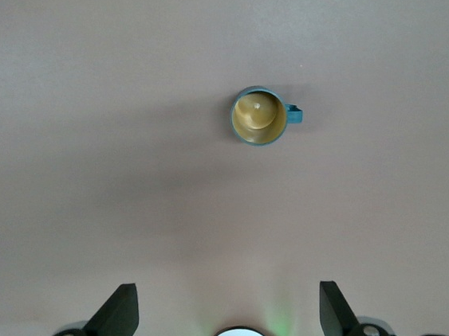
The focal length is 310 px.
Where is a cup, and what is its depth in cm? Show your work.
Position in the image: (260, 116)
Edges: (234, 100), (283, 133)
Size in pixels = √((283 − 234)² + (133 − 100)²) = 59 px
Actual size ≈ 9.7 cm
Depth = focal length × actual size ÷ size in pixels = 310 × 9.7 ÷ 59 = 51.0 cm
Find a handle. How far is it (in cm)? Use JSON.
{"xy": [293, 114], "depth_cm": 45.5}
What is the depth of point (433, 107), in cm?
52.4
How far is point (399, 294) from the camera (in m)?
0.670
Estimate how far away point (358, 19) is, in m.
0.475
